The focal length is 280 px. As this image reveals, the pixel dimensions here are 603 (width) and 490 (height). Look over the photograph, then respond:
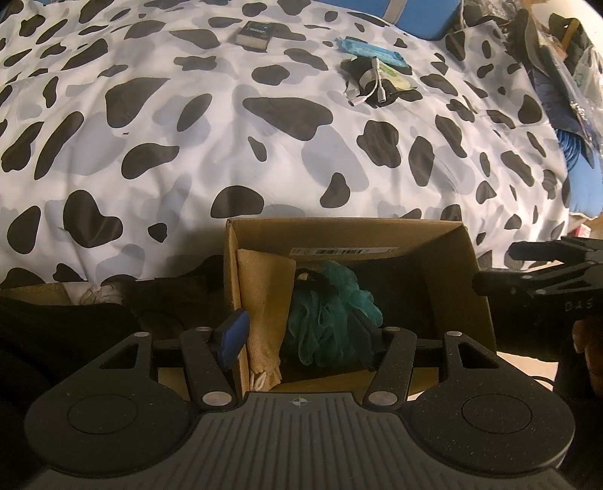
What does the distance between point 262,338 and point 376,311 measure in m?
0.130

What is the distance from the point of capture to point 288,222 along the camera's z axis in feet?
0.769

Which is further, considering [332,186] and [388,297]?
[388,297]

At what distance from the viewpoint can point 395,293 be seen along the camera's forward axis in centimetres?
33.6

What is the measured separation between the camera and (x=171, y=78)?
268 millimetres

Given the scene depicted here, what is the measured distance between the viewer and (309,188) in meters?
0.281

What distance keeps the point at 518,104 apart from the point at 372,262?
0.561 m

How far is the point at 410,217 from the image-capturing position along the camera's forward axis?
1.075 feet

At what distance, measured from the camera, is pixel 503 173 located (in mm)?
394

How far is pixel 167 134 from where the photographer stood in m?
0.244

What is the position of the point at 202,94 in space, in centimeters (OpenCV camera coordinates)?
(-11.0, -17.7, 26.8)

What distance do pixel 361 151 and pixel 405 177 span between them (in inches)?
2.58

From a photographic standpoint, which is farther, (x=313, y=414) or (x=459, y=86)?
(x=459, y=86)

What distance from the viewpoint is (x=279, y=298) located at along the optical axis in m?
0.245

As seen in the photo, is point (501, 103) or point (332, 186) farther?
point (501, 103)

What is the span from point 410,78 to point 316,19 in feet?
0.787

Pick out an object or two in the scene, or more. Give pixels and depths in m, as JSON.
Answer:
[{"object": "teal loofah", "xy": [328, 313], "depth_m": 0.273}, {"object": "cardboard box", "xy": [347, 234], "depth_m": 0.266}, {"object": "tan pouch", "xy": [263, 297], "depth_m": 0.229}, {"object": "bed", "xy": [188, 150], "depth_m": 0.246}]

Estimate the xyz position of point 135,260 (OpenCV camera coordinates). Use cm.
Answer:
(-17.9, 1.0, 26.8)
